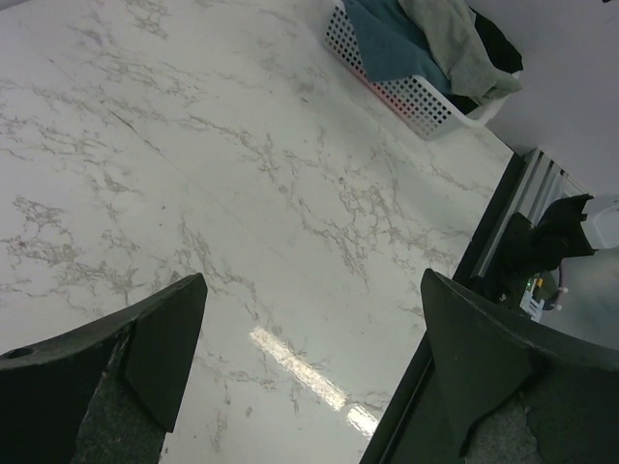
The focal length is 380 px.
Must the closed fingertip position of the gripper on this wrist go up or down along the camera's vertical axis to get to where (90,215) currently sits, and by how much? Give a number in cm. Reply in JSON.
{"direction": "up", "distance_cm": 3.9}

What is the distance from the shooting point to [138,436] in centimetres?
9.4

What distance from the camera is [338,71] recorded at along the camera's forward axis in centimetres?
66.8

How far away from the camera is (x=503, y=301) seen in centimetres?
58.8

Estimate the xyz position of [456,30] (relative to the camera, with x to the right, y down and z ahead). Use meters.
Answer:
(0.227, -0.327, 0.605)

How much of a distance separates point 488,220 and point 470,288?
5.80 inches

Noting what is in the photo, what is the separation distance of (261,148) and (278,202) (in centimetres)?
8.7

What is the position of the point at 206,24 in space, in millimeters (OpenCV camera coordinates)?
(-173, -332, 598)

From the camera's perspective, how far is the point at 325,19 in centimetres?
65.9

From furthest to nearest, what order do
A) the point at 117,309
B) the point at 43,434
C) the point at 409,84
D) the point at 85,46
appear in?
1. the point at 409,84
2. the point at 85,46
3. the point at 117,309
4. the point at 43,434

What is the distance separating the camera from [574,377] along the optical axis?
0.200 feet

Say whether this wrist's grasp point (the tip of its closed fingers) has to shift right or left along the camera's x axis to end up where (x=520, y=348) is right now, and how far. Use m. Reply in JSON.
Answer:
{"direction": "right", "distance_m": 0.044}

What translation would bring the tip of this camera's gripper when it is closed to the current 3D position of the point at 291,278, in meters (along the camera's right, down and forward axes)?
(-0.028, 0.040, 0.337)

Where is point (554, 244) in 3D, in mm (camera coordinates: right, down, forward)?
(335, 15, 526)

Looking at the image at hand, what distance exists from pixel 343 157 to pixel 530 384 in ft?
1.784

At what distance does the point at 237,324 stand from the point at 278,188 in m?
0.194

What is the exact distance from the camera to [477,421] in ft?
0.320

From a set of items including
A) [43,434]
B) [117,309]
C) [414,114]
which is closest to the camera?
[43,434]

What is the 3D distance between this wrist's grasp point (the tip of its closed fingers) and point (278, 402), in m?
0.327

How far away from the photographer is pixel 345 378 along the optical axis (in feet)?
1.519

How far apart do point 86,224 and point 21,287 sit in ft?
0.287

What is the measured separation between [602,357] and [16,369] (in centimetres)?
9.7

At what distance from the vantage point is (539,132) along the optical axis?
78.0cm

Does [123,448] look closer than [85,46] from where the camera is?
Yes

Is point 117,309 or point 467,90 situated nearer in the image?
point 117,309

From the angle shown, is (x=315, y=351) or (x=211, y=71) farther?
(x=211, y=71)

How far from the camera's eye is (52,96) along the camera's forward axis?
1.522ft
